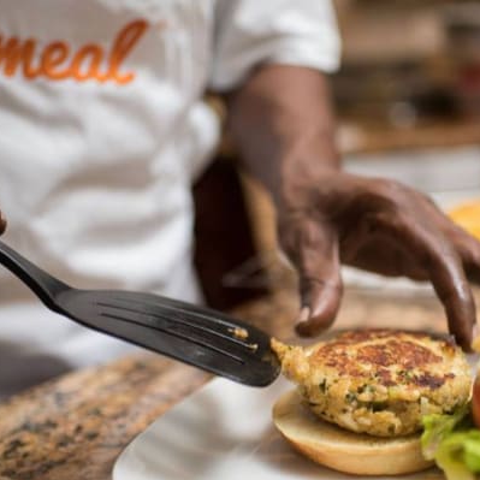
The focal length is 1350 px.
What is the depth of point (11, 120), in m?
0.89
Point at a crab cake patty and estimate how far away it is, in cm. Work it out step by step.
Location: (378, 378)
Edges: (284, 373), (469, 383)
Span in pixels = √((469 − 284)² + (383 − 373)²) = 185 px
Real span ≈ 9.8 cm
Distance = focal length × real span ÷ span in pixels = 1350 × 9.8 ÷ 185 = 71.5 cm
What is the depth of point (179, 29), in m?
0.96
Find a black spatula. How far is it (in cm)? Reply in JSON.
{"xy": [154, 321], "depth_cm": 70.9}
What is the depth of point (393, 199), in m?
0.83
